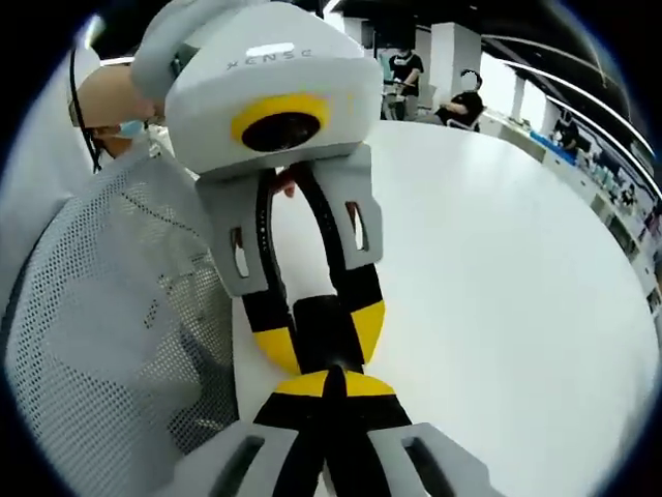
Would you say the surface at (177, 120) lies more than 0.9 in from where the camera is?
yes
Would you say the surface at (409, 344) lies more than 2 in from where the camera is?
yes
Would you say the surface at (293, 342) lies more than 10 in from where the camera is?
no
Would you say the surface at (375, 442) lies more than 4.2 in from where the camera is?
no
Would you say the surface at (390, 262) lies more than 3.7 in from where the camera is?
yes
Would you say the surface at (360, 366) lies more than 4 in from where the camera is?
yes
